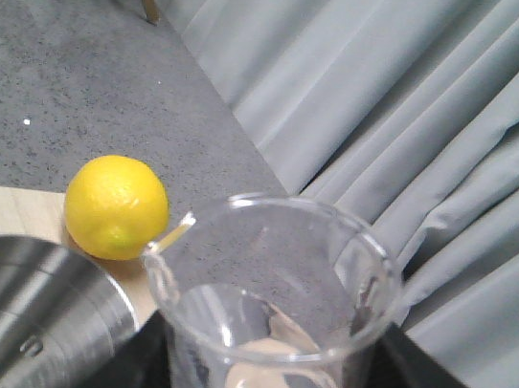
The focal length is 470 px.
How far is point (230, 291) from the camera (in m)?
0.12
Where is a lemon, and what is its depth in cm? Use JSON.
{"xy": [117, 202], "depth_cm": 28.6}
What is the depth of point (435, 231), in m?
0.52
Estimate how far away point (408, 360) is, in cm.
8.8
